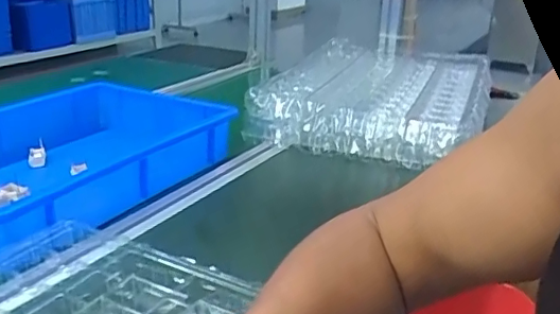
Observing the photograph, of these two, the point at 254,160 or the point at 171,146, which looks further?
the point at 254,160

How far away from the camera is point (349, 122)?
0.898 metres

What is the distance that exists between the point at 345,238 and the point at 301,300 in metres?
0.083

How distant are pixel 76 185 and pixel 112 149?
0.413 meters

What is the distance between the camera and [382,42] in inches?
52.98

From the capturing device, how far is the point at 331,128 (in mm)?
908

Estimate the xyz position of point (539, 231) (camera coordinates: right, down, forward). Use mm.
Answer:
(135, 39, 311)

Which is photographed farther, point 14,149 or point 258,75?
point 258,75

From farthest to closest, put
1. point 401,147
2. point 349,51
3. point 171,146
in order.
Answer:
point 349,51 > point 401,147 > point 171,146

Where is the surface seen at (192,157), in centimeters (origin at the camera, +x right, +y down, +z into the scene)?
(-12.2, 0.1, 83.4)

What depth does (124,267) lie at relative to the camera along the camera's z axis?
1.901ft

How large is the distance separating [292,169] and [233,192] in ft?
0.427

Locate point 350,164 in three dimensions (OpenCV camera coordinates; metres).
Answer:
(0.108, 0.012, 0.917)

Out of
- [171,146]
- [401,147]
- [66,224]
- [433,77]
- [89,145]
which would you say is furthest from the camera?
[433,77]

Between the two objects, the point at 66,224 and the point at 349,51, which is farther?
the point at 349,51

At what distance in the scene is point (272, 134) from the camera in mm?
945

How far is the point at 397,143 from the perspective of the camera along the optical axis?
87.9 centimetres

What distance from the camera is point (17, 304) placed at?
541mm

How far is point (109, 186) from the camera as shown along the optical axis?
27.32 inches

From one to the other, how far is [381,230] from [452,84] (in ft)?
2.776

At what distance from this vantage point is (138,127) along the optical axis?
3.461 ft

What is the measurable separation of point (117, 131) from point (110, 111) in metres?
0.040

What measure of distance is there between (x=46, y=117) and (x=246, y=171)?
1.112 feet
